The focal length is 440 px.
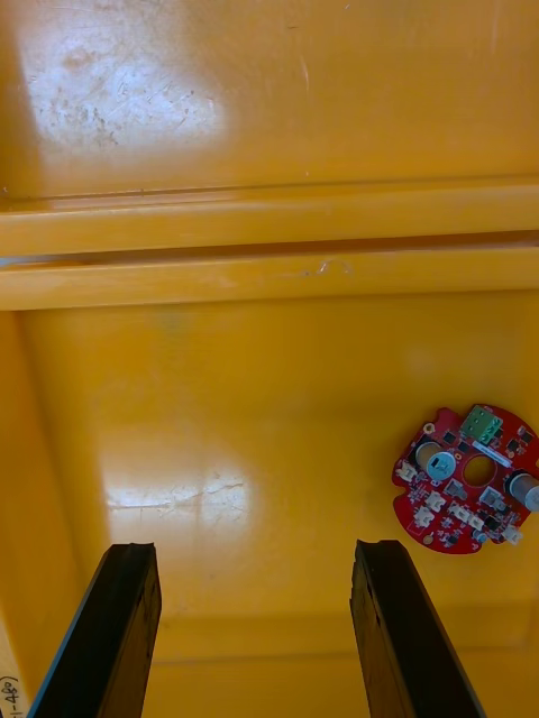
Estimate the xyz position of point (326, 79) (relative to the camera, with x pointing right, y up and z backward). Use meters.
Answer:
(0.030, 0.119, -0.192)

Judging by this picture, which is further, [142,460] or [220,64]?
[142,460]

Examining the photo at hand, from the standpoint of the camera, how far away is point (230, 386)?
0.787 ft

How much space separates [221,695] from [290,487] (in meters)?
0.163

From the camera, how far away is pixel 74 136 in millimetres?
199

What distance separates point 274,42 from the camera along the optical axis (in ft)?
0.616

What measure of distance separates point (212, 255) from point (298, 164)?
0.074 metres

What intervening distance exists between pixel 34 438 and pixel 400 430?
0.664 feet

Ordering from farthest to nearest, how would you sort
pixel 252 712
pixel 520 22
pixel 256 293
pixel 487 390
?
pixel 252 712
pixel 487 390
pixel 520 22
pixel 256 293

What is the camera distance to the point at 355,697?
0.947 feet

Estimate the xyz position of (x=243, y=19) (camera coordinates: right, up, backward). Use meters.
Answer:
(-0.007, 0.139, -0.185)

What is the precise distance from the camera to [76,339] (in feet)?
0.756

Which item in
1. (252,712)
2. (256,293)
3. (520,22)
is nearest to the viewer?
(256,293)

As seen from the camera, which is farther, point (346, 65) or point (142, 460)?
point (142, 460)

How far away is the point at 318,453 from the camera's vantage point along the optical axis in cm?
25.4

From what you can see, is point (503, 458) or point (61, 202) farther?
point (503, 458)

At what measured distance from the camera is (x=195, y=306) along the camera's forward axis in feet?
0.740

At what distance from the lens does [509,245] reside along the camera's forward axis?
0.520 feet

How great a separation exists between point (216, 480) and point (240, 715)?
166 mm

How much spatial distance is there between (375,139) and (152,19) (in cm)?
10.9

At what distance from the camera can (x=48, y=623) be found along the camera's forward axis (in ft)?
0.829

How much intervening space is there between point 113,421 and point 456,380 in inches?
7.49

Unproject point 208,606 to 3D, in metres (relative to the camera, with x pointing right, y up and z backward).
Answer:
(-0.034, -0.172, -0.291)
